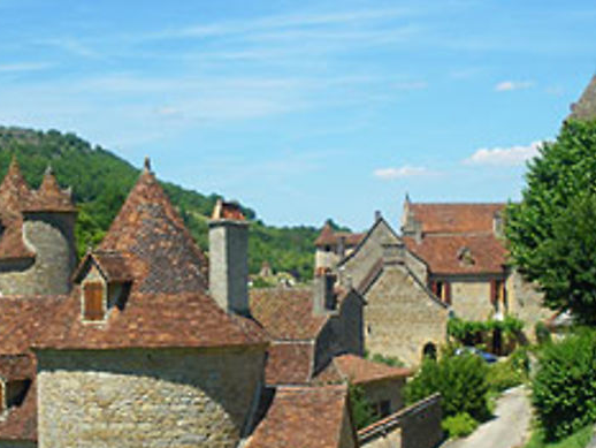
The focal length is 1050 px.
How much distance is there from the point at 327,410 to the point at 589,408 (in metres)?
10.8

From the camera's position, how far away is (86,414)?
19163 mm

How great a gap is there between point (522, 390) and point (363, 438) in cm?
1780

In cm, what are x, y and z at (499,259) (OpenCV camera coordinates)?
(1254, 222, 6494)

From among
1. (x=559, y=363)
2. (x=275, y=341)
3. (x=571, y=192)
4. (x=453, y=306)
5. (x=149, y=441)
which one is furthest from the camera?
(x=453, y=306)

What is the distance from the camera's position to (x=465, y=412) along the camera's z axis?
39.1 metres

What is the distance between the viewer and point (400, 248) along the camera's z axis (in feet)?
189

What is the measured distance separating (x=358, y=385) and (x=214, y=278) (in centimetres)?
1480

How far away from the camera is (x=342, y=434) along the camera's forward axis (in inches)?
781

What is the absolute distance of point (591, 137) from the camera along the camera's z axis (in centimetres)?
4242

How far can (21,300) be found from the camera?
2573 centimetres

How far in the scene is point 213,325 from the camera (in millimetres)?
19607

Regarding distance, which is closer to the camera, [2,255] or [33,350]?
[33,350]

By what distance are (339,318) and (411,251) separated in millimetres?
22808

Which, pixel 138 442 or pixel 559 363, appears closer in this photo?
pixel 138 442

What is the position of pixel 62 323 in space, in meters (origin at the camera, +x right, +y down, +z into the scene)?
(-4.35, 1.84, 19.76)

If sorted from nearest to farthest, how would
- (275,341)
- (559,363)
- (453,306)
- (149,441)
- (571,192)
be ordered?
(149,441), (559,363), (275,341), (571,192), (453,306)

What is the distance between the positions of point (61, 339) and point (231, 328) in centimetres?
308

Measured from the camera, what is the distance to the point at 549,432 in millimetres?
29001

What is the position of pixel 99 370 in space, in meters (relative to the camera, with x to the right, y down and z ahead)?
(-3.55, 2.62, 19.08)

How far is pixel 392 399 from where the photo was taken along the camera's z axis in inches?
1479

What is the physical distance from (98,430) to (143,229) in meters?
3.94

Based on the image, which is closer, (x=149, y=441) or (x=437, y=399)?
(x=149, y=441)
